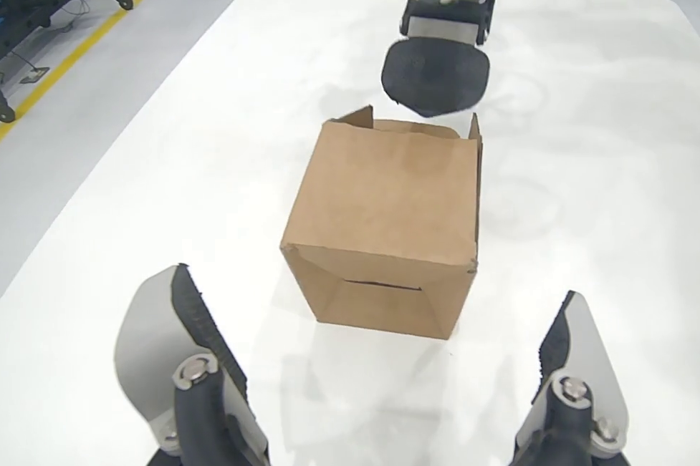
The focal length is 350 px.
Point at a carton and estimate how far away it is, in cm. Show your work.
Pixel: (379, 240)
Opposite edges: (291, 212), (478, 228)
Size in the image = √((478 - 291)² + (228 - 212)²) = 188 px
Physical size ≈ 8.0 cm
Distance from the camera = focal length · physical size / size in the image = 350 · 8.0 / 188 = 14.9 cm
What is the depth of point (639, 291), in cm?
22.3
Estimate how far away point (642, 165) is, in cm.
28.3
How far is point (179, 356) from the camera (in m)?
0.077
